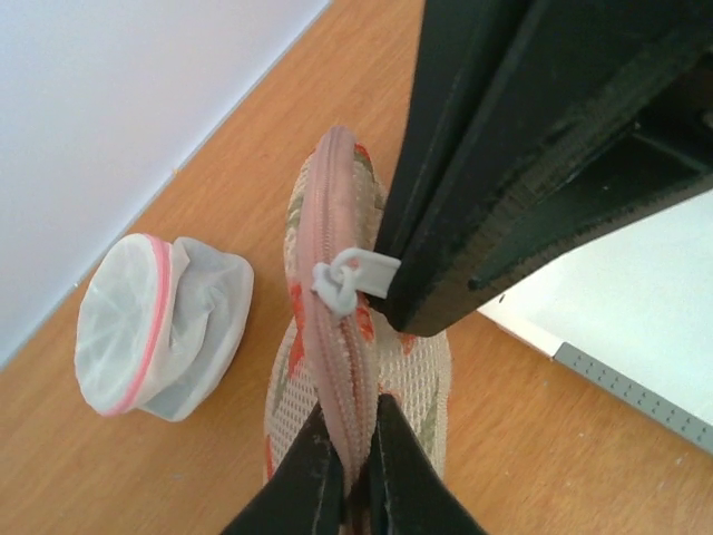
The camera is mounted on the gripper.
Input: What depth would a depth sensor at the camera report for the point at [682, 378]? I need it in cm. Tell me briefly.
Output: 27.3 centimeters, roughly.
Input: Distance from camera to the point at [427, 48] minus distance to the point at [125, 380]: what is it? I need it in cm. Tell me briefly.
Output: Around -26.7 centimeters, I think.
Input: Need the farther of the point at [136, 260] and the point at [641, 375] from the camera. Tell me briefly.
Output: the point at [136, 260]
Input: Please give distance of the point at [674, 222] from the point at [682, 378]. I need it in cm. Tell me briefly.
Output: Straight line: 11.3 centimeters.
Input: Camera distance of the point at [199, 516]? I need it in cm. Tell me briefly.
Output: Roughly 35.9 centimeters.
